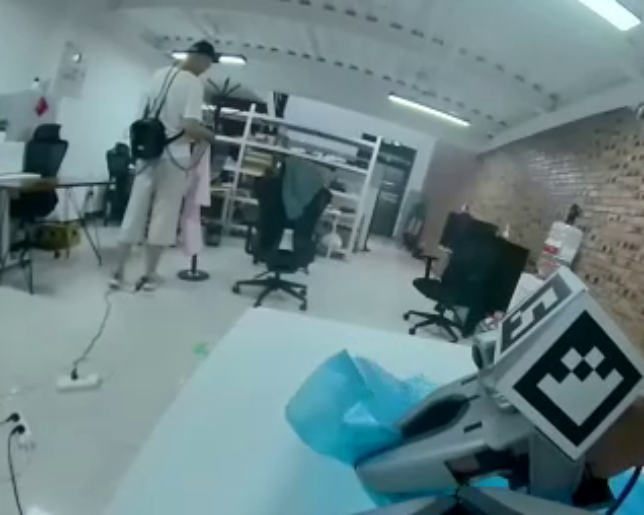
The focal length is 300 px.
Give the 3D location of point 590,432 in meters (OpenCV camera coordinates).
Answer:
(0.120, 0.080, 0.088)

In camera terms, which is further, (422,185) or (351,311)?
(422,185)

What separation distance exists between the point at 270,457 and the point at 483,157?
5332mm

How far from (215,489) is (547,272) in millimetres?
2224

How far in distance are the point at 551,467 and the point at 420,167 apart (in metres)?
5.42

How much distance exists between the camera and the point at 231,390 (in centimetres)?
36.5

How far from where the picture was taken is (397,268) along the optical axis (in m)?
4.89

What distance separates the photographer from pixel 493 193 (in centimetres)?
375.0

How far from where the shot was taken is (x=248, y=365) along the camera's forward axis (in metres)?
0.42

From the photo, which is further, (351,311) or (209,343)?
(351,311)

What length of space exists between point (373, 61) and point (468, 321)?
3556mm

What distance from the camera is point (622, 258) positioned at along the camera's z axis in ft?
4.26

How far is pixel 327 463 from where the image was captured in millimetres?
267

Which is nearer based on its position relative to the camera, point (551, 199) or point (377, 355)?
point (377, 355)

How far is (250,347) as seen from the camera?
46.9cm

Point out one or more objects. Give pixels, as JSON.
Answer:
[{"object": "bag", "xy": [339, 406]}]

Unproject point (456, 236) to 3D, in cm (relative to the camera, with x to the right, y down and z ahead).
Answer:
(128.9, -25.1, 284.8)

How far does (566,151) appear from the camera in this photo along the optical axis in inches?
88.05
